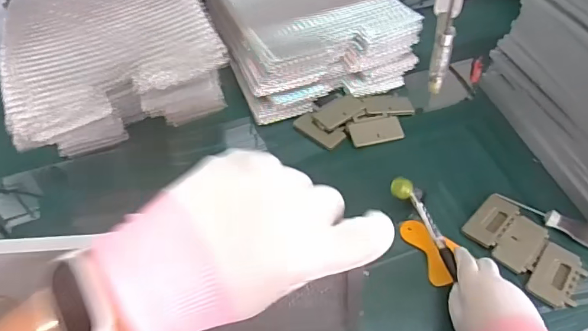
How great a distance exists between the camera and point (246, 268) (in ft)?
0.736

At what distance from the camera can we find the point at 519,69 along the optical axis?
70.4 cm

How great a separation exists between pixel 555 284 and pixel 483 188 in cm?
32.6

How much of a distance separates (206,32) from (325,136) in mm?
252

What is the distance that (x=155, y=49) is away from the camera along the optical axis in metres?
0.609

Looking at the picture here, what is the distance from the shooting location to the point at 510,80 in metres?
0.726

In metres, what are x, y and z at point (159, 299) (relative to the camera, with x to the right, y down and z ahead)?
(-0.066, 0.066, 0.220)

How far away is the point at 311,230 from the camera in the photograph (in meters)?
0.233

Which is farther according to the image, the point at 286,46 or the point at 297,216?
the point at 286,46

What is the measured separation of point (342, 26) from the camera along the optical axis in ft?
2.494

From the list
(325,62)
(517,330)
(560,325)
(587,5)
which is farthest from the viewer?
(560,325)

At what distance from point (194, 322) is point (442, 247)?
426 mm

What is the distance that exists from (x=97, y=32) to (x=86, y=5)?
0.065 metres

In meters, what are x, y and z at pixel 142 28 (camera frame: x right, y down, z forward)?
(-0.211, -0.191, 0.628)

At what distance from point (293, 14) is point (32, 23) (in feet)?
1.346

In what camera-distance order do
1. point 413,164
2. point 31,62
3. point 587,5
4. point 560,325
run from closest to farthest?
1. point 587,5
2. point 31,62
3. point 560,325
4. point 413,164

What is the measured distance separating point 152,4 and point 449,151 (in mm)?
632

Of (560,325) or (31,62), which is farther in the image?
(560,325)

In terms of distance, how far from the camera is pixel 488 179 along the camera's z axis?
85.9cm

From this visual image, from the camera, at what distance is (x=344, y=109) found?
75.5 cm

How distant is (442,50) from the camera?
342 millimetres

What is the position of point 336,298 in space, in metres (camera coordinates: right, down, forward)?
(0.045, 0.143, 0.482)

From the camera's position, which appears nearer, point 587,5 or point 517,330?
point 517,330
